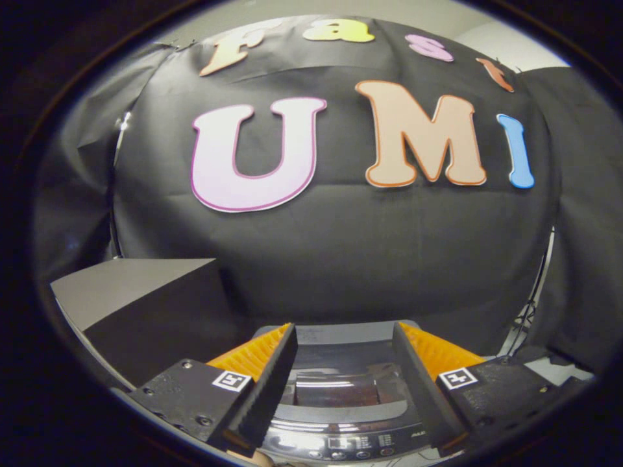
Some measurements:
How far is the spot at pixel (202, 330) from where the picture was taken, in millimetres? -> I'd estimate 268mm.
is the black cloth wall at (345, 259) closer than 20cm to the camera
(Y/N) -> N
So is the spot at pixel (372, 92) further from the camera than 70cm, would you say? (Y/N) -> N
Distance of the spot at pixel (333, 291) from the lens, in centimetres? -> About 43.1cm.
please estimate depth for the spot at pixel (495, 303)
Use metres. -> I'd say 0.441m.
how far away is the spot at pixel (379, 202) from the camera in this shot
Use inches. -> Looks like 15.8in.
